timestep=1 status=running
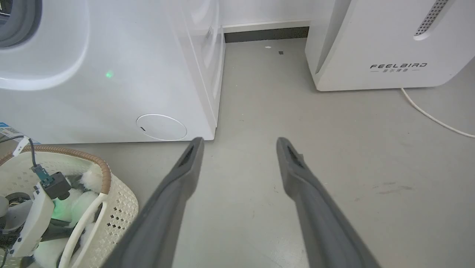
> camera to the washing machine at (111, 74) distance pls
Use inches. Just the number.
12.0
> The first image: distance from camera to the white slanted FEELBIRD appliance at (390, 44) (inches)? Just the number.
16.1
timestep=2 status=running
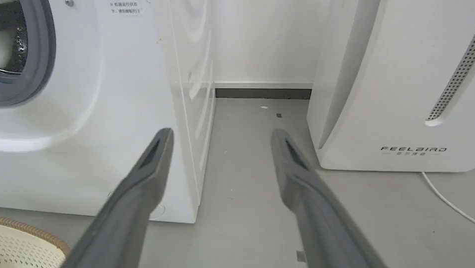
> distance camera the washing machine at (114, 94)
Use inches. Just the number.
12.0
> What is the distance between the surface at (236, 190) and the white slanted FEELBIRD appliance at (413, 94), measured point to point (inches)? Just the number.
16.7
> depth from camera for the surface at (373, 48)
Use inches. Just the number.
16.6
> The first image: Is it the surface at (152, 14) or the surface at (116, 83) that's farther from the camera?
surface at (116, 83)
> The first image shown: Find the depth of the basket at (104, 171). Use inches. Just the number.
12.0
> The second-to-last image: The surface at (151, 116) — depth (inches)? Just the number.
15.6
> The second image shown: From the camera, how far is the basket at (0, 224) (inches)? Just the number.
15.1
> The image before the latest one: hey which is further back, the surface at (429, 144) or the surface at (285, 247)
surface at (429, 144)
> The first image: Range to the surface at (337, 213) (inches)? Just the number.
2.6
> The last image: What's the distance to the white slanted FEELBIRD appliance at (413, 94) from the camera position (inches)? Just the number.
18.8
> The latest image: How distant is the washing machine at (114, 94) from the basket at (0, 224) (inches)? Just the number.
13.0
